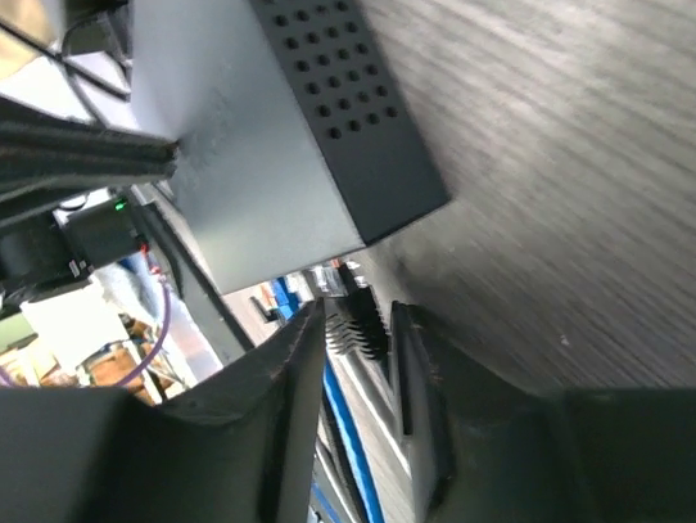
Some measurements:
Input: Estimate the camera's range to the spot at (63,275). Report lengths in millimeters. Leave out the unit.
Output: 481
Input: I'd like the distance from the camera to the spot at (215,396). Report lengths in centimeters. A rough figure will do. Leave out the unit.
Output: 8
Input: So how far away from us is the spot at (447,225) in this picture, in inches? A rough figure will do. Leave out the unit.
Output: 5
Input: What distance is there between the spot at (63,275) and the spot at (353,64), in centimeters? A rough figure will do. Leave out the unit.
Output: 47
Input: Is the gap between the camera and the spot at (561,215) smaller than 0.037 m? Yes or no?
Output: No.
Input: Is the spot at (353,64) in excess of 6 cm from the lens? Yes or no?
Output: Yes.
